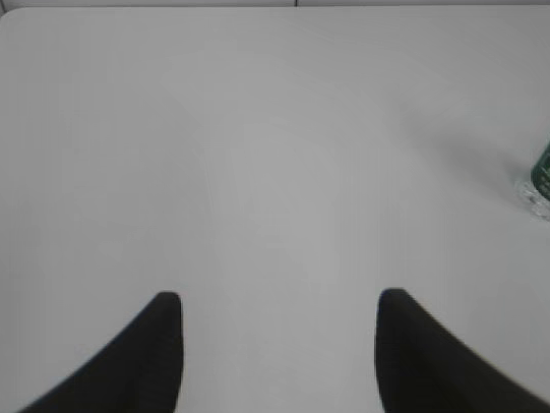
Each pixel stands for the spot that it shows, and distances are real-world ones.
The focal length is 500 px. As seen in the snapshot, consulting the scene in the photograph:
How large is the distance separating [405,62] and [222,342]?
0.412 metres

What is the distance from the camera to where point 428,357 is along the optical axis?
90 millimetres

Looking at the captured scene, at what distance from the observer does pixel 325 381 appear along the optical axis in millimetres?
370

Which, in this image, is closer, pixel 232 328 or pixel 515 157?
pixel 232 328

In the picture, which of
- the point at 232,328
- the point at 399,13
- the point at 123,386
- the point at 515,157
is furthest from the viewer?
the point at 399,13

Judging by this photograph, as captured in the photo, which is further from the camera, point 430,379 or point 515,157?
point 515,157

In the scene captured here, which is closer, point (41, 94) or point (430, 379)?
point (430, 379)

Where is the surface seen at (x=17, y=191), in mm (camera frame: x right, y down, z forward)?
(-243, -14, 473)

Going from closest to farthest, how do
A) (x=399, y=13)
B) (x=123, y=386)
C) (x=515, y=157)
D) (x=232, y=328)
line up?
(x=123, y=386)
(x=232, y=328)
(x=515, y=157)
(x=399, y=13)

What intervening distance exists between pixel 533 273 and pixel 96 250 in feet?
1.221

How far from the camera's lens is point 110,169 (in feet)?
1.616

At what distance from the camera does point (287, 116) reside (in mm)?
547

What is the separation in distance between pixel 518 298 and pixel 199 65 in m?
0.422

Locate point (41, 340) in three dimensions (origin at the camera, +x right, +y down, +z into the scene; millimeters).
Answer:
(-176, 100, 384)

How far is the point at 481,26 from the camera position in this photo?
0.663 m

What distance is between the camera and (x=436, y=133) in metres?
0.534

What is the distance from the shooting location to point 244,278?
421mm

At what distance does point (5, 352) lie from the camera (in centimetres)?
37.8

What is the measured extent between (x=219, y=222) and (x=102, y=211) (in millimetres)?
109

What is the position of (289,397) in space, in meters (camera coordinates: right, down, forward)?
(0.010, 0.134, 0.362)

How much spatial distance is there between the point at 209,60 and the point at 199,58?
14mm

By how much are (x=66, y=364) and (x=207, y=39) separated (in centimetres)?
42.6

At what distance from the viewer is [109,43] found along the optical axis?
24.55 inches
